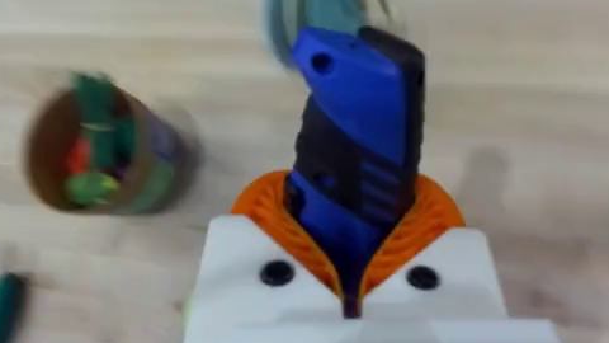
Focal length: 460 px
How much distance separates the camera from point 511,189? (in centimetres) 46.2
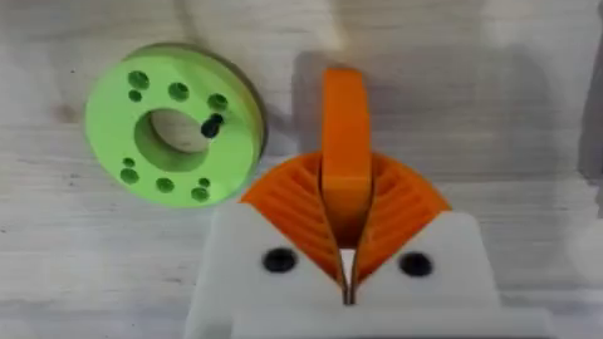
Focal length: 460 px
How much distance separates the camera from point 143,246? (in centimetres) 30.8
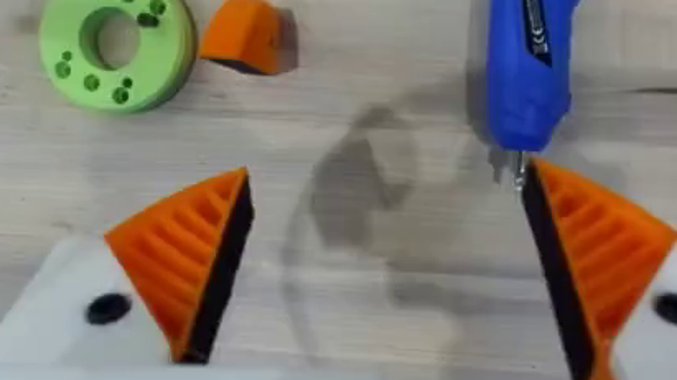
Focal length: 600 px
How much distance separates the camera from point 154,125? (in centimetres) 38.5
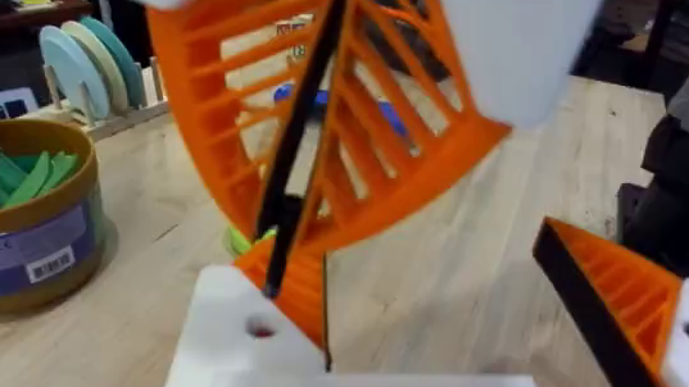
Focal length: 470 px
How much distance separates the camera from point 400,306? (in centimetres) 37.7
